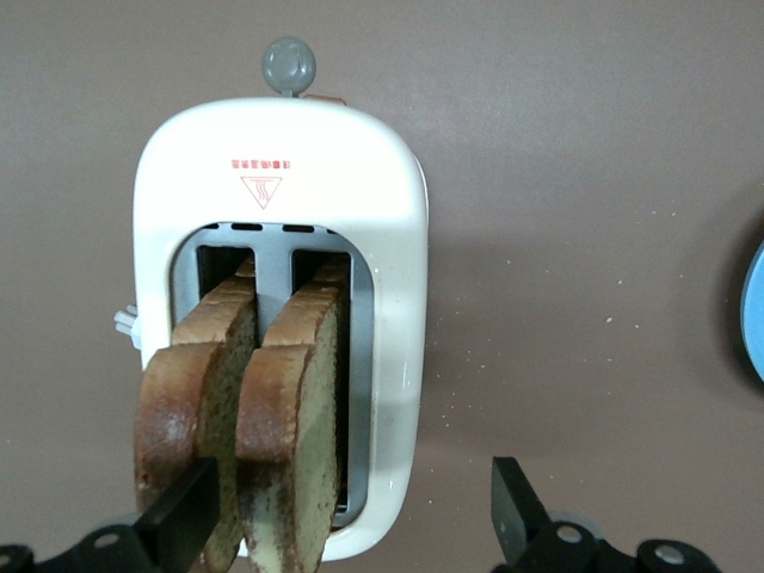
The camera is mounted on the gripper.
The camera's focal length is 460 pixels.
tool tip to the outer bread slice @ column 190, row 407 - 0.060 metres
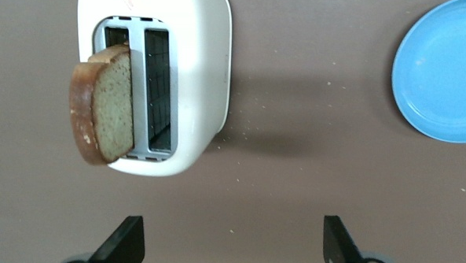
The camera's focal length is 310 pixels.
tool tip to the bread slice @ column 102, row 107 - 0.170 metres
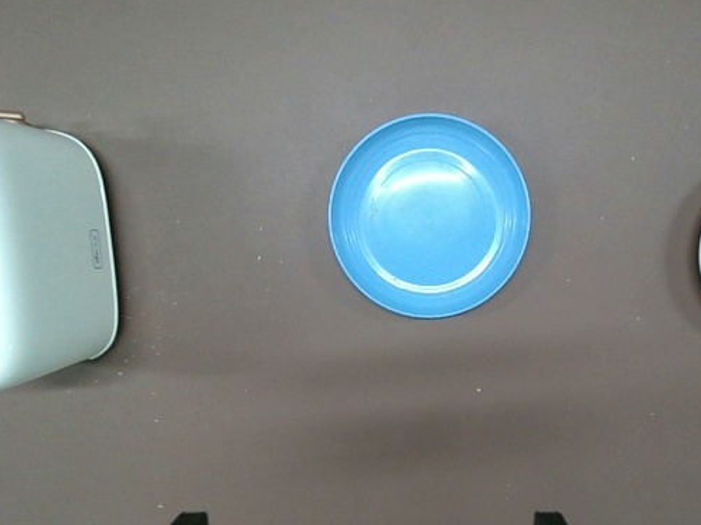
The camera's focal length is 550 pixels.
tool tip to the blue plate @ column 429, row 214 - 0.428 metres
